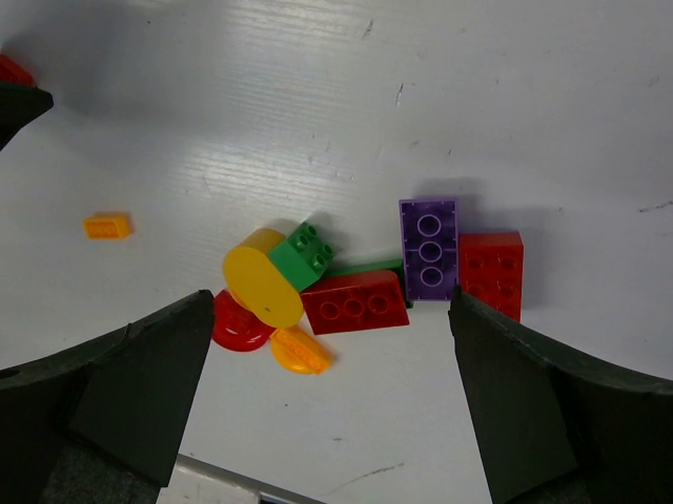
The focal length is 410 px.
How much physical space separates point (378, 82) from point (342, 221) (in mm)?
86

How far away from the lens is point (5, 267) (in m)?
0.368

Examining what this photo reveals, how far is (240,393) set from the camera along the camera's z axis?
358 millimetres

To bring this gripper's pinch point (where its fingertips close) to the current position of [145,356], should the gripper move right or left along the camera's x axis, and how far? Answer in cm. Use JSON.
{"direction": "left", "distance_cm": 4.4}

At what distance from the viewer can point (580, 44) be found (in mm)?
197

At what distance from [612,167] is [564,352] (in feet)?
0.558

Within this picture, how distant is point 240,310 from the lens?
303mm

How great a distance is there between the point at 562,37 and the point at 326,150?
0.443 feet

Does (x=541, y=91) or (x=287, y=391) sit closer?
(x=541, y=91)

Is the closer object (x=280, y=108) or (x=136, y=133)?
(x=280, y=108)

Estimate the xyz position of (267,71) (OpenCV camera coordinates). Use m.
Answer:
(-0.045, -0.104, 0.240)

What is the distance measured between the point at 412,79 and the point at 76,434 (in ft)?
0.697

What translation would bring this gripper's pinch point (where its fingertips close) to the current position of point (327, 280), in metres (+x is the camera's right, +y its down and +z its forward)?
(-0.006, 0.002, 0.115)

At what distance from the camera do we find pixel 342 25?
22.0 cm

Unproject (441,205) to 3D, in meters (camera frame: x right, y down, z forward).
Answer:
(0.052, -0.024, 0.225)

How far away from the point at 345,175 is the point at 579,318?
0.170 metres

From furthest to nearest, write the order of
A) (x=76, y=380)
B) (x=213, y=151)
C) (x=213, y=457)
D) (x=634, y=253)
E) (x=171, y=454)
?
(x=213, y=457)
(x=213, y=151)
(x=634, y=253)
(x=171, y=454)
(x=76, y=380)

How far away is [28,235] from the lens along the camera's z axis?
344 mm

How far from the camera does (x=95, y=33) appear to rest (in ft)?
0.842

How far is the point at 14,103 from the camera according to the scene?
0.244 m

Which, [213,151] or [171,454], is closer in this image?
[171,454]

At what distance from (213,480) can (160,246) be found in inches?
10.18

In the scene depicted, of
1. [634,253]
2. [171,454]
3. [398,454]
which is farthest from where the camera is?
[398,454]

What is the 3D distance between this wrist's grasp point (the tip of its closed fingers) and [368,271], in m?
0.115

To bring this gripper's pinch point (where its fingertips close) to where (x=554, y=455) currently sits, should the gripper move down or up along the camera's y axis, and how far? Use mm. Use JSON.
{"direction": "down", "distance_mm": 19}

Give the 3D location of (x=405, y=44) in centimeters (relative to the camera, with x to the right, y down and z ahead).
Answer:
(3.2, -10.8, 21.6)

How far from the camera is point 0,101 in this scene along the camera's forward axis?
234 mm
